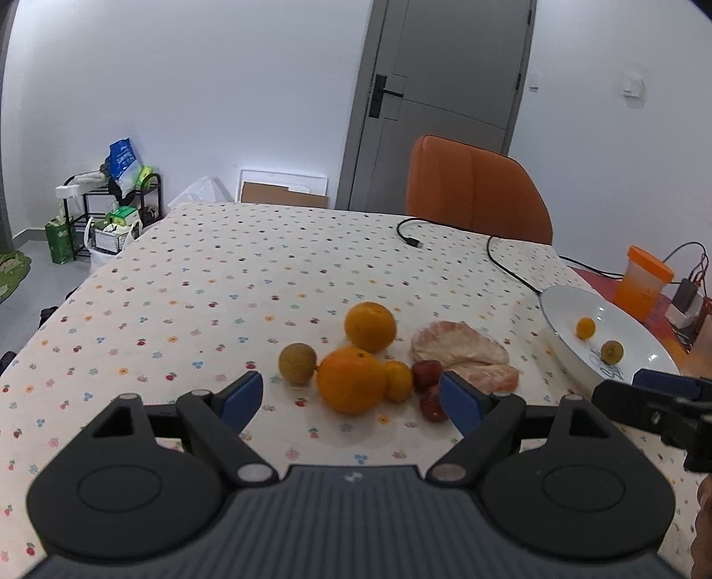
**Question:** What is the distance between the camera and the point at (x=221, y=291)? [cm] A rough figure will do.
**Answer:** Estimated at 29 centimeters.

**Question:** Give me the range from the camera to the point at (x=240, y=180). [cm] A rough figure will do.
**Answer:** That's 159 centimeters.

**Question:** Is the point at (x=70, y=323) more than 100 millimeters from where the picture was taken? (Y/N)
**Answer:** Y

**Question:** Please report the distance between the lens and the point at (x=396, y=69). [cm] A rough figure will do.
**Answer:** Around 136 centimeters.

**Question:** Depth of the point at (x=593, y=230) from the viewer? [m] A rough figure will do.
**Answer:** 1.00 meters, roughly.

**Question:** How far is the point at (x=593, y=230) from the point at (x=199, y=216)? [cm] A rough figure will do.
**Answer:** Around 127 centimeters, point to point.

